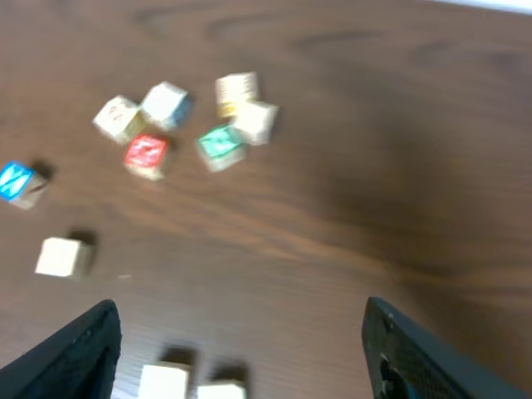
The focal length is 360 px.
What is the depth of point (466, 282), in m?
0.328
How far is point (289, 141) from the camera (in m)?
0.379
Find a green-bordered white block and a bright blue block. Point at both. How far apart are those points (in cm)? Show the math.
Green-bordered white block: pixel (222, 149), depth ≈ 34.7 cm
Bright blue block: pixel (14, 176), depth ≈ 34.3 cm
Gap in the image plane ≈ 20.1 cm
Depth gap = 34.7 − 34.3 = 0.4 cm
Straight-line distance = √(gap in the image plane² + depth gap²) = √(20.1² + 0.4²) = 20.1 cm
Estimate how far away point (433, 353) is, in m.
0.065
